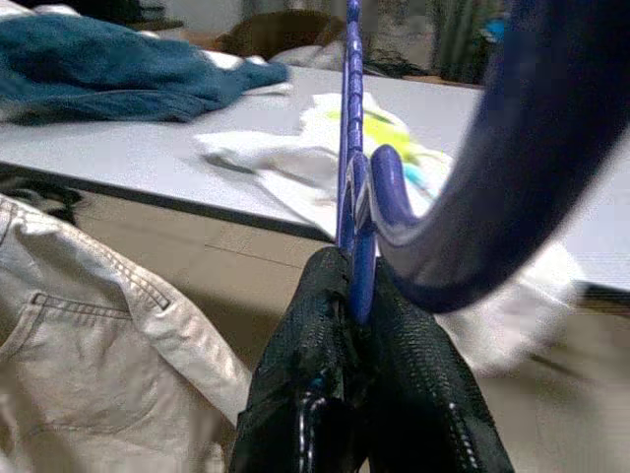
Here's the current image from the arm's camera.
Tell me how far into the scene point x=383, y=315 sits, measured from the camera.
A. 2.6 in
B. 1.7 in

A

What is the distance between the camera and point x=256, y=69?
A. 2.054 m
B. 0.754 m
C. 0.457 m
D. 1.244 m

B

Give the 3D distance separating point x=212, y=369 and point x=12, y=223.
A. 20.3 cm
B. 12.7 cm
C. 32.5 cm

A

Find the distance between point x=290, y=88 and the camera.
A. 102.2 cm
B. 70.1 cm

B

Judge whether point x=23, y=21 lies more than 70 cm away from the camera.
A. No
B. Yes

A

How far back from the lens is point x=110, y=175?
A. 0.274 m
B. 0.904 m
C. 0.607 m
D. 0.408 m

D

